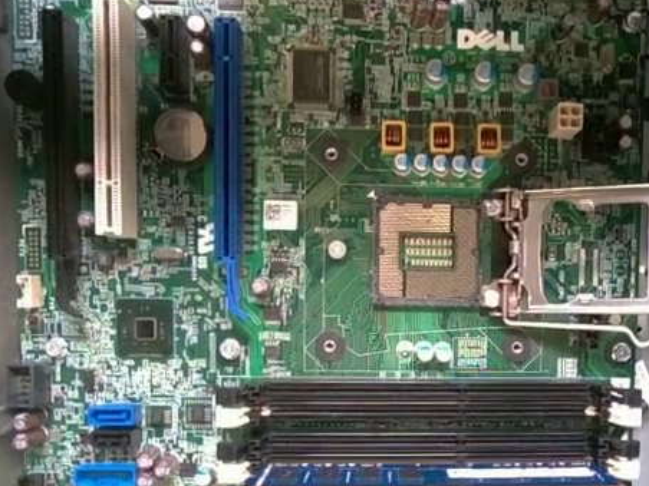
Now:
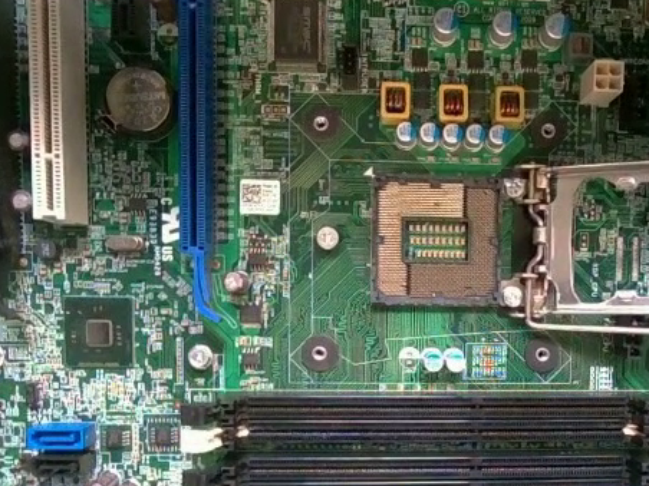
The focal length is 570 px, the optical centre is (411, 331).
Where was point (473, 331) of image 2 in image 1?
[458, 328]
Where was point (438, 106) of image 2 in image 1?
[429, 140]
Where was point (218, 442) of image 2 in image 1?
[246, 419]
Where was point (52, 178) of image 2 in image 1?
[111, 201]
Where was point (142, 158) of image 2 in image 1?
[182, 182]
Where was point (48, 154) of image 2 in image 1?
[108, 181]
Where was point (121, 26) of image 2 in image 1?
[168, 76]
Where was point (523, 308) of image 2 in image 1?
[500, 309]
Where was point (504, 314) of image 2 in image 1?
[485, 313]
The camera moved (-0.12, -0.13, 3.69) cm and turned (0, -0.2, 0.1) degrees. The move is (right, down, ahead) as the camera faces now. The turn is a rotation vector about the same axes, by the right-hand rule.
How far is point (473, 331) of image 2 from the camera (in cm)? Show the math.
In image 1: (458, 328)
Lens distortion: small
With the camera's turn undone = (458, 328) rotated by (0, 0.2, -0.1) degrees = (460, 328)
Disparity in x = 460 - 473 = -13 px
Pixels from centre = 460 - 411 = 49 px
Depth = (focal length × move right - pixels from centre × move ahead) / disparity = (570 × (-0.12) - 49 × 3.69) / (-13) = (-68.4 - 180.81) / (-13) = -249.21 / (-13) = 19.2 cm
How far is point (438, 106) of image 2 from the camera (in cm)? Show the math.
In image 1: (429, 140)
Lens distortion: small
With the camera's turn undone = (429, 140) rotated by (0, 0.2, -0.1) degrees = (431, 140)
Disparity in y = 140 - 106 = 34 px
Pixels from centre = 140 - 331 = -191 px
Depth = (focal length × move down - pixels from centre × move ahead) / disparity = (570 × (-0.13) - (-191) × 3.69) / 34 = (-74.1 - (-704.79)) / 34 = 630.69 / 34 = 18.5 cm
